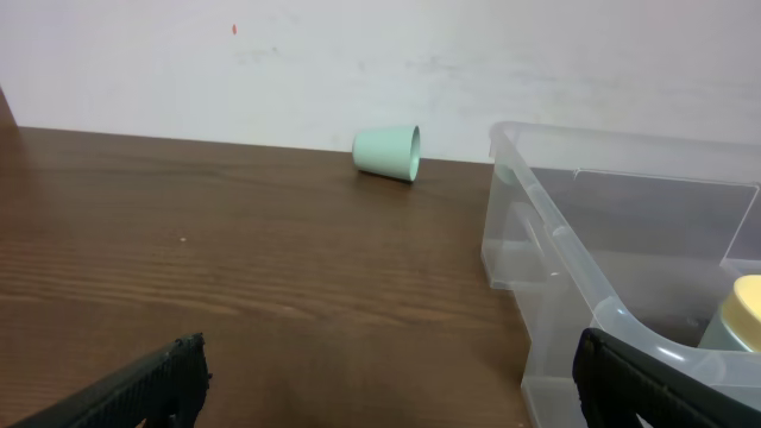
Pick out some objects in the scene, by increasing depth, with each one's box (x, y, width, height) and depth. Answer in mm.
clear plastic bin: [482, 122, 279, 306]; 414 mm
light green cup: [353, 126, 67, 56]; 513 mm

